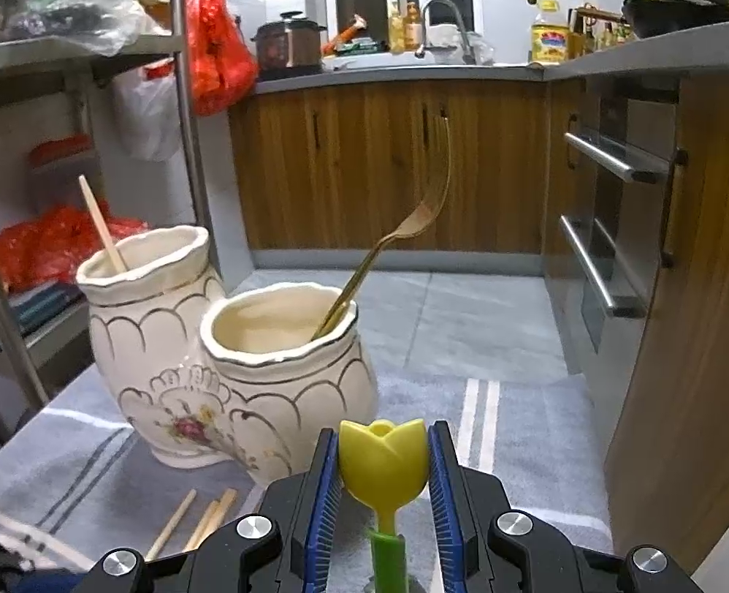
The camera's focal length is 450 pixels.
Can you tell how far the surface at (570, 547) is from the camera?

The surface at (570, 547) is at a depth of 6.5 centimeters.

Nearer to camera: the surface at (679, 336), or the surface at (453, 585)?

Weighing the surface at (679, 336) against the surface at (453, 585) for camera distance, the nearer is the surface at (453, 585).

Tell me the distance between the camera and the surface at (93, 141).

Relative to the camera, the surface at (93, 141) sits at a depth of 98.0 centimeters.

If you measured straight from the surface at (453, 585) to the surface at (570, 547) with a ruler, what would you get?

The actual distance between the surface at (453, 585) and the surface at (570, 547) is close to 2.2 centimeters.

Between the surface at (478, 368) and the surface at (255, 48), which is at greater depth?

Of the surface at (478, 368) and the surface at (255, 48), the camera is farther from the surface at (255, 48).

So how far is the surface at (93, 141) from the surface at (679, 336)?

The straight-line distance between the surface at (93, 141) and the surface at (679, 336) is 129.3 centimeters.

